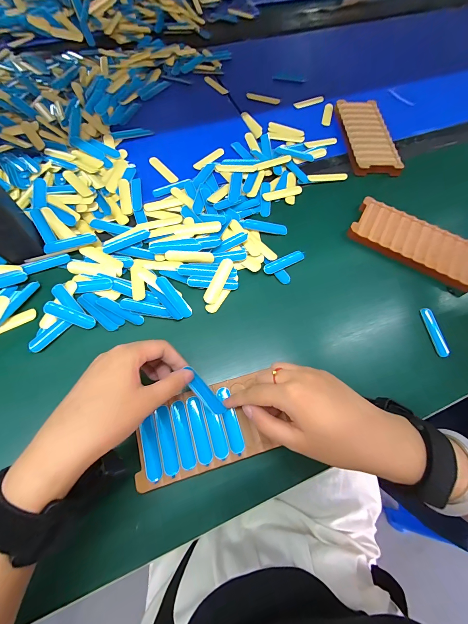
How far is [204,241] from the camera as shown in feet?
1.162

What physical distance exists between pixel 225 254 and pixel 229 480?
0.831ft

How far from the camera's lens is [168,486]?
250 mm

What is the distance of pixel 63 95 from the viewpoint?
1.549ft

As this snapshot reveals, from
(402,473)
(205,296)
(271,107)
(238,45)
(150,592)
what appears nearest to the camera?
(402,473)

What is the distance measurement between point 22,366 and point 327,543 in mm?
438

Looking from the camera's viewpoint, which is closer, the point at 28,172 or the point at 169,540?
the point at 169,540

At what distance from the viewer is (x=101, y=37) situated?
576mm

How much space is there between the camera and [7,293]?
327mm

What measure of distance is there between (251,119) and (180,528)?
59.4cm

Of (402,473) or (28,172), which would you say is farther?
(28,172)

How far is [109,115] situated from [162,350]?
453mm

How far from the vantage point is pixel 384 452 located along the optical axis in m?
0.203

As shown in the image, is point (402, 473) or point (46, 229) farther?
point (46, 229)

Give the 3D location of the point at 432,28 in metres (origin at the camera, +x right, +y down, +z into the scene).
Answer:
(0.523, -0.747, 0.717)

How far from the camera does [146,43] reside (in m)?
0.576

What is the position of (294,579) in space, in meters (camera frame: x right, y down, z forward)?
(0.070, 0.313, 0.318)

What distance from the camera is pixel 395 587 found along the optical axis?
356 mm

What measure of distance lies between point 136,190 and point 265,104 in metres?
0.311

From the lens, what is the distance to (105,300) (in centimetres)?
32.9

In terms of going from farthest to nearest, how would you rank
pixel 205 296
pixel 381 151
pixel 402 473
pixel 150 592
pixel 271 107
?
pixel 271 107 > pixel 381 151 > pixel 150 592 > pixel 205 296 > pixel 402 473

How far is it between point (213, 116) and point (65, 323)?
16.96 inches

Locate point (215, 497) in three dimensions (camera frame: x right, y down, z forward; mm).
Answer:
(-17, 174, 255)
